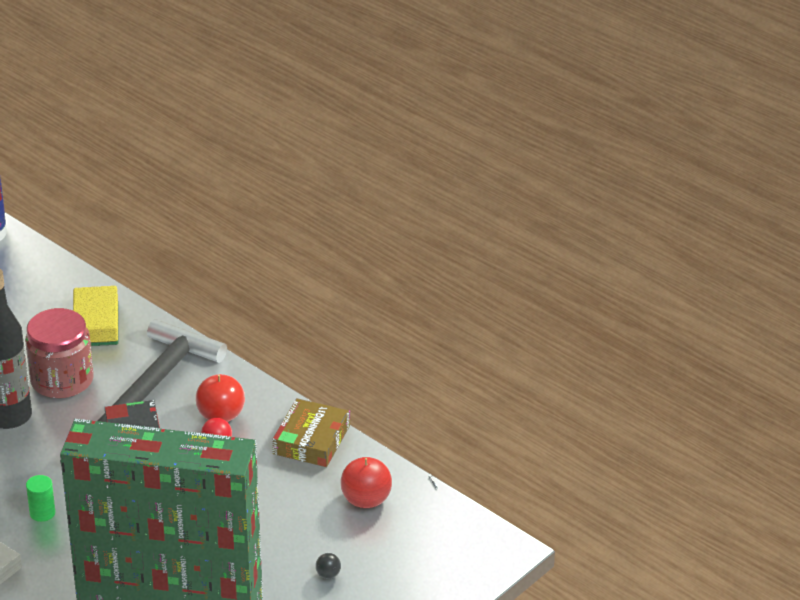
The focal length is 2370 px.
Tell me the distance from the viewpoint to the jar located at column 59, row 353. (in m) Number only.
Answer:
3.1
Depth estimate for the ball located at column 328, row 565, please. (in m) Number only.
Answer:
2.8
Tell me how far into the scene the box located at column 311, row 432 sits, measured from the camera. (in m) Number only.
Answer:
3.0
Tell me the distance between the camera and the cylinder located at column 40, row 498. (in m) Number only.
Answer:
2.9
How far do you reckon the ball located at column 328, row 565 is from the cylinder located at column 40, row 498 (m)? Number only.
Answer:
0.4
